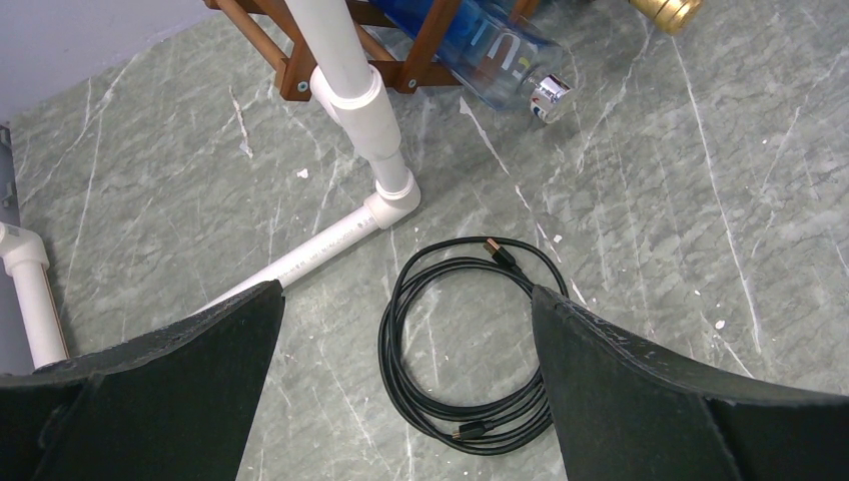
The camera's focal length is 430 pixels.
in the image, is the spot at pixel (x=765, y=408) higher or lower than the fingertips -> lower
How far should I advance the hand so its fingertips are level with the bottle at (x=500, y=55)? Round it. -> 0.25 m
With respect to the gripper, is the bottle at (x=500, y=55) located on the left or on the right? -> right
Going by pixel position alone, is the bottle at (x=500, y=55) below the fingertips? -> no
